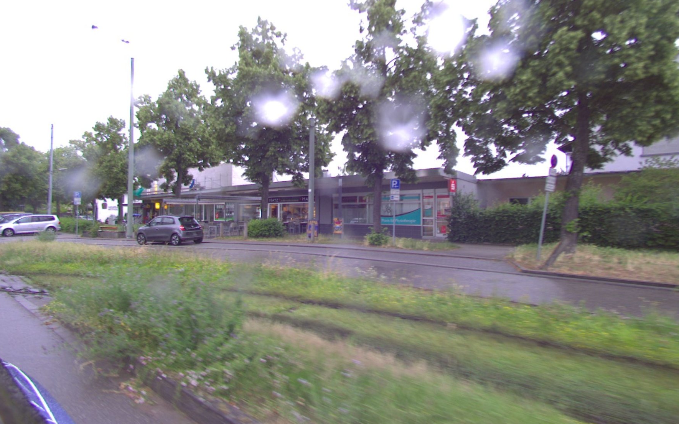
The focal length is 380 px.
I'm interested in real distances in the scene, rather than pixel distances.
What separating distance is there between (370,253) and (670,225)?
11.4m

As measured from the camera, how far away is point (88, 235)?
26.9 meters

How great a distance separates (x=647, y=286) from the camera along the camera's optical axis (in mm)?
8618

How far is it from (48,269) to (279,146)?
42.4ft

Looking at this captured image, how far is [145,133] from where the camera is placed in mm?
27744

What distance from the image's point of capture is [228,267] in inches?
373

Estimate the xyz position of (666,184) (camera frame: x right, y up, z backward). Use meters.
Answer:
(13.94, 1.12, -16.19)

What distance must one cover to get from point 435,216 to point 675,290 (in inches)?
548

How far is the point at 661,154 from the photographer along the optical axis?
18216mm

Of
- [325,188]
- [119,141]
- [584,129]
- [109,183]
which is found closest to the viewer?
[584,129]

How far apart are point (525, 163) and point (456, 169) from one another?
11.2 feet

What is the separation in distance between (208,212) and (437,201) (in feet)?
88.0

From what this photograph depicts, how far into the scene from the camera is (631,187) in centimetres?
1689

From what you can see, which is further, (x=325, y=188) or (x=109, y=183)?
(x=109, y=183)

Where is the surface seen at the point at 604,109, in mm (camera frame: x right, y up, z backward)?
(9392, 3546, -13440)

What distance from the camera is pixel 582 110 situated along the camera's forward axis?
591 inches

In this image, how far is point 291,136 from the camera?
2134 cm

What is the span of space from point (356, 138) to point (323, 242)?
274 inches

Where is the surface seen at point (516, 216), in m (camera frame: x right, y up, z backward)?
(8.36, -0.18, -17.99)

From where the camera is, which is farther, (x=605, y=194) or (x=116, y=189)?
(x=116, y=189)

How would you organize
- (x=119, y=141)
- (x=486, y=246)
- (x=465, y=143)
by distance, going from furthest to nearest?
(x=119, y=141), (x=486, y=246), (x=465, y=143)

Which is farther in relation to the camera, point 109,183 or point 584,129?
point 109,183

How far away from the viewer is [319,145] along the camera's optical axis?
21999 millimetres
